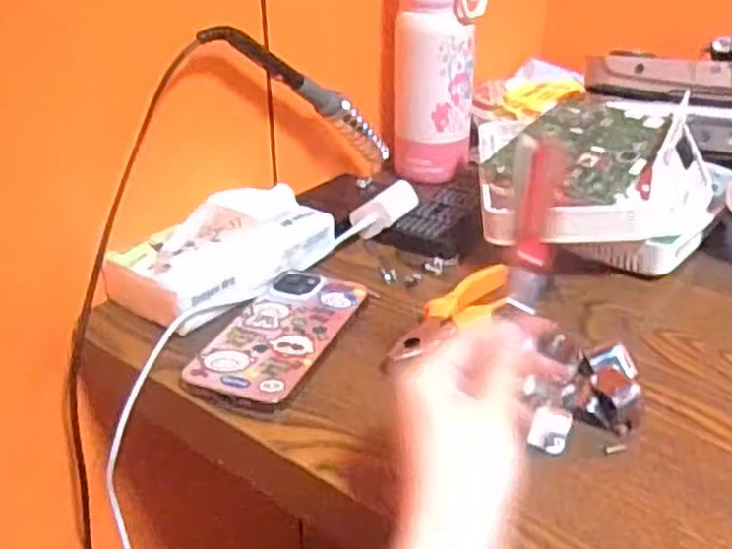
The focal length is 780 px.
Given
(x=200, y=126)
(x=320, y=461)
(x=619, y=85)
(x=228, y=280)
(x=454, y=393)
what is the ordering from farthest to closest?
(x=619, y=85) → (x=200, y=126) → (x=228, y=280) → (x=320, y=461) → (x=454, y=393)

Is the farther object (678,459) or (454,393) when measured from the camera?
(678,459)

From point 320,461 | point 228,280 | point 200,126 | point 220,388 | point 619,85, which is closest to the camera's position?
point 320,461

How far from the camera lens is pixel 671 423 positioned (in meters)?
0.435

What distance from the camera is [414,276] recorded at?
0.571 meters

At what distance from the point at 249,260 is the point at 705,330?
1.029 feet

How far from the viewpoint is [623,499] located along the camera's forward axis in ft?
1.275

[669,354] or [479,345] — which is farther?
[669,354]

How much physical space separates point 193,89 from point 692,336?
1.270 ft

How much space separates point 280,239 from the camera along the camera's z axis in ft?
1.821

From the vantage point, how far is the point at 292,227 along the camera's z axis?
568 mm

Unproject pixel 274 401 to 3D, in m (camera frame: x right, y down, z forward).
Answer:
(-0.053, 0.074, 0.451)

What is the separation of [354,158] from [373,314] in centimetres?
22.1

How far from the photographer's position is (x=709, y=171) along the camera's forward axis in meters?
0.650

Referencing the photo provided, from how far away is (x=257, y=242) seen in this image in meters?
0.545

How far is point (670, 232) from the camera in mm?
554

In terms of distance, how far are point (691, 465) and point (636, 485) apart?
0.036 meters

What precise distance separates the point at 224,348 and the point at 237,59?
0.751 ft

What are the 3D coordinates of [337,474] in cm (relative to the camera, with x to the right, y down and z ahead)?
(-1.5, 10.4, 40.3)

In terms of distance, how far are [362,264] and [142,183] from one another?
0.173 metres

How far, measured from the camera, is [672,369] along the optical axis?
0.477m

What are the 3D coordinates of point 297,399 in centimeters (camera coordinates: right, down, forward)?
(-4.1, 7.4, 46.0)

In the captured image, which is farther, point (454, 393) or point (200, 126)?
point (200, 126)
